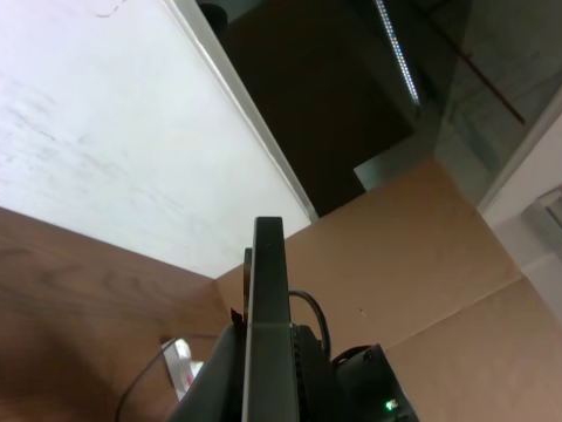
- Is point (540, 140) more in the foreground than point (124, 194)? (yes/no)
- No
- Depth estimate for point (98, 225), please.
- 0.686 metres
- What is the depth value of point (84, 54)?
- 0.407 metres
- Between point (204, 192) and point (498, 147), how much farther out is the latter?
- 1.227 metres
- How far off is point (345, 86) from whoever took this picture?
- 1.122 metres
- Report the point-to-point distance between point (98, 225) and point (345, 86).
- 0.786 metres
